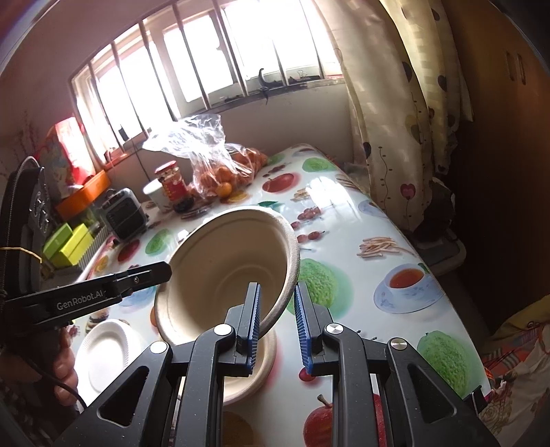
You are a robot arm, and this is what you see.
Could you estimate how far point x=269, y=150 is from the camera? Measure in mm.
Point x=269, y=150 sits about 706mm away.

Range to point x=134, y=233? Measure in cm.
It's 51.9cm away.

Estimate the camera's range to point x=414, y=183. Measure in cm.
About 43.0cm from the camera.

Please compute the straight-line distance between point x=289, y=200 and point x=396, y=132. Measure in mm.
Best guess: 312mm.

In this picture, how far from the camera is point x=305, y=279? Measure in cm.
Approximately 27.4cm.

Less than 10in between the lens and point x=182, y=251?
yes

